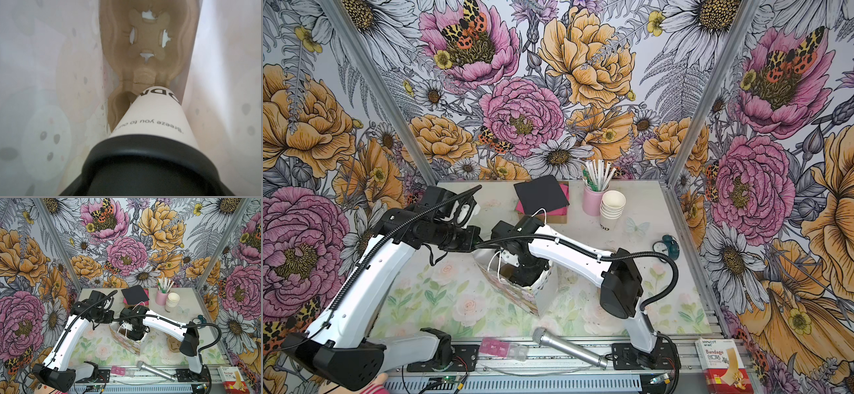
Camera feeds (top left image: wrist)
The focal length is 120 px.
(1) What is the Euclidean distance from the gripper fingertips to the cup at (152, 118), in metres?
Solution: 0.046
